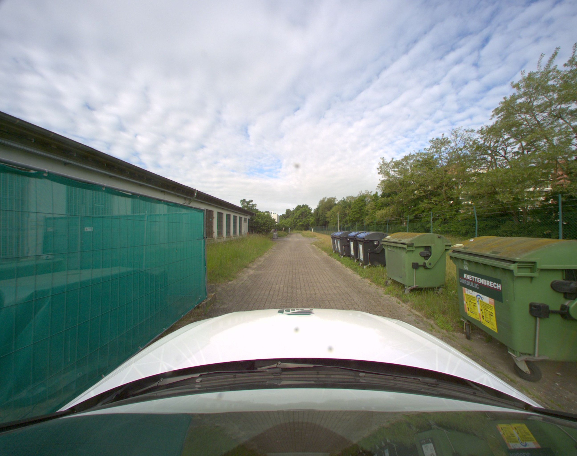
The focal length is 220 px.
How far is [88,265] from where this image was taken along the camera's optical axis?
6.18 ft

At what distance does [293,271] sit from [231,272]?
2217mm

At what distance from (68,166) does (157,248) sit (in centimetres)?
638

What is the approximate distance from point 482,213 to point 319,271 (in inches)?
970

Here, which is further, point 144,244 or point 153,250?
point 153,250

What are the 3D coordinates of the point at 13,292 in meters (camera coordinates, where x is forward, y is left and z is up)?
(1.40, 1.81, -0.42)

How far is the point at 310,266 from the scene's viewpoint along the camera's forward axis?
9.23 m

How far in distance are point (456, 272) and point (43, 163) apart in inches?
384

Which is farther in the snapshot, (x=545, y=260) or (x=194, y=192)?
(x=194, y=192)

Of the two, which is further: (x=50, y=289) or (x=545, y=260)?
(x=545, y=260)

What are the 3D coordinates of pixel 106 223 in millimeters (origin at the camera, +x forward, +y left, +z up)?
(2101, 1808, 32)

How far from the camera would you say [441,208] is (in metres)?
31.3

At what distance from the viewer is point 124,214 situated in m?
2.31

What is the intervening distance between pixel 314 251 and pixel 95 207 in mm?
15108

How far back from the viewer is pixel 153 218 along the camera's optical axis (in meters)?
2.83

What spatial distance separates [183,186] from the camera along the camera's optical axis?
39.1ft

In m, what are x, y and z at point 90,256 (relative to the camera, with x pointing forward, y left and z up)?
(1.92, 1.80, -0.26)

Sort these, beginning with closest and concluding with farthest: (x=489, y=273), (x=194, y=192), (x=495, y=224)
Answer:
(x=489, y=273), (x=194, y=192), (x=495, y=224)

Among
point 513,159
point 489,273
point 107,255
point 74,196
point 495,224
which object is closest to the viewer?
point 74,196

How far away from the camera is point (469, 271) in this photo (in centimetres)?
287

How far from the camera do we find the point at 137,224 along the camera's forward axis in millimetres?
2510

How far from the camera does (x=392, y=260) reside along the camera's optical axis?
212 inches

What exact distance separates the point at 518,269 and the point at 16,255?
4246 millimetres
